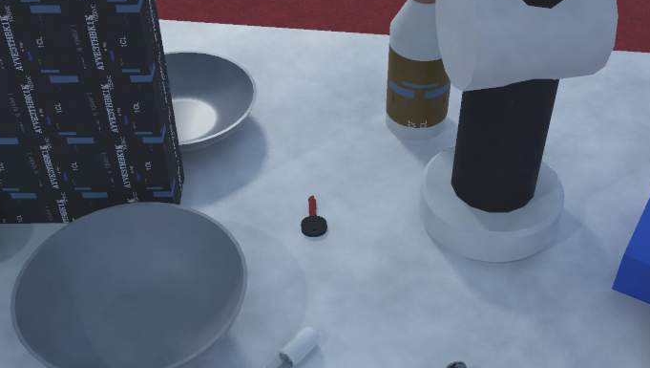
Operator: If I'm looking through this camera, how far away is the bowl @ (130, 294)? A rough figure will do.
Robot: around 660 millimetres
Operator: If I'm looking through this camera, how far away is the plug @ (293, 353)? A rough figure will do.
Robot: around 607 millimetres
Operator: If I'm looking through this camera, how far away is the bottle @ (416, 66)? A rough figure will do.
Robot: around 742 millimetres
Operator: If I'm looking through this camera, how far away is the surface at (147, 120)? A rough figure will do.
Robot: around 647 millimetres
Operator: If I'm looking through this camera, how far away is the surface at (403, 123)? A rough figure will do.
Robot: around 790 millimetres
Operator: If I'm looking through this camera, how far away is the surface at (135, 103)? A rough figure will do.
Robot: around 636 millimetres
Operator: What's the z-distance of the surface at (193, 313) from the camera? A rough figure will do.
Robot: around 644 millimetres
